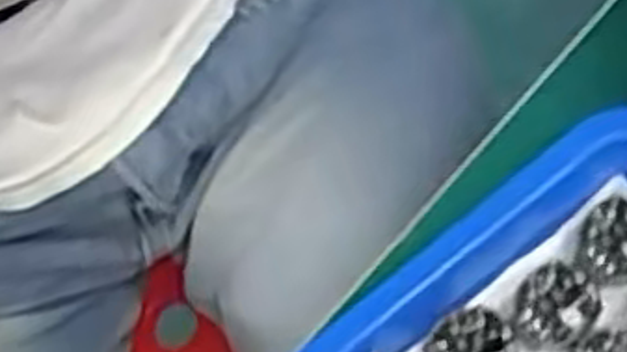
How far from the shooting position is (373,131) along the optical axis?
504 millimetres

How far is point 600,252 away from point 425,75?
0.160m

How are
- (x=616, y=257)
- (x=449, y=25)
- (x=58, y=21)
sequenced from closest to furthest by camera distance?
(x=616, y=257) → (x=58, y=21) → (x=449, y=25)

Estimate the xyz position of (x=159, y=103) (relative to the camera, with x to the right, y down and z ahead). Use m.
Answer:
(-0.059, -0.028, 0.467)

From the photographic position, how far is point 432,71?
0.520 m

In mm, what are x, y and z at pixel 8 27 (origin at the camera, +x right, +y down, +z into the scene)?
(-107, -52, 430)

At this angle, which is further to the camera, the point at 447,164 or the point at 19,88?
the point at 447,164

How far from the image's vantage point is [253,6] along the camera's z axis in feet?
1.618

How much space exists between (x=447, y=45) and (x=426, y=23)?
0.013m

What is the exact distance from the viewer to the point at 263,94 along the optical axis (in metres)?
0.501

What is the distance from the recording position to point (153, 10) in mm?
455

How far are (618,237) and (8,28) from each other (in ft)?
0.730

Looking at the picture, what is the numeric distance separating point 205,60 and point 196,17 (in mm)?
23

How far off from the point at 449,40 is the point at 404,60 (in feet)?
0.115

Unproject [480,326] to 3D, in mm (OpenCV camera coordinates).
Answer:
(53, 48, 376)

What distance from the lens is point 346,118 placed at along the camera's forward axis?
50.4 cm

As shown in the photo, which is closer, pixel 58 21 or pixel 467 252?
pixel 467 252

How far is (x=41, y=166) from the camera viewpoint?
45.7 centimetres

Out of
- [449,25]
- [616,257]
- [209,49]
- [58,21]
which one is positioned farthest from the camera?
[449,25]

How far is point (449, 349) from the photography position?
376mm

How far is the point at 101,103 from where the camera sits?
45.6 centimetres

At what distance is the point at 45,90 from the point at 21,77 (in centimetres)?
1.0
